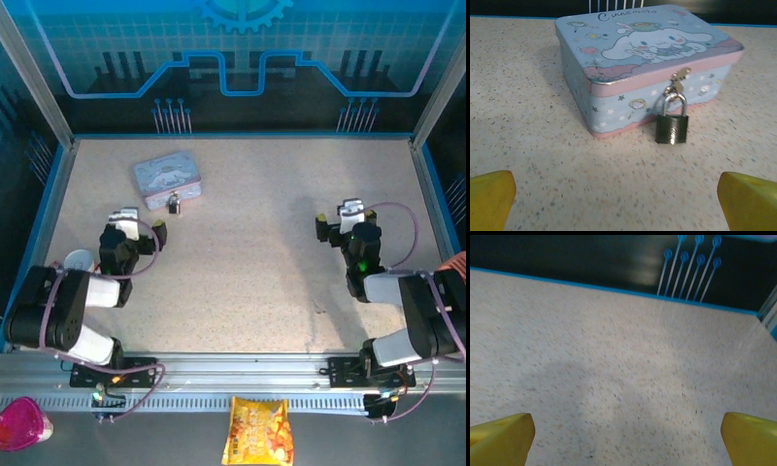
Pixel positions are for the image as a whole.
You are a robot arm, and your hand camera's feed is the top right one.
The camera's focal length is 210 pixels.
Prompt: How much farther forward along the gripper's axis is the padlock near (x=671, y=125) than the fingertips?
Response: 10.2 centimetres

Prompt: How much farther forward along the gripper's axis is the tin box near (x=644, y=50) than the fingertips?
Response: 13.1 centimetres

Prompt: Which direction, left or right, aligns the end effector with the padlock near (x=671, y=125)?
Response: right

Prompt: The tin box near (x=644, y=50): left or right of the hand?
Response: right

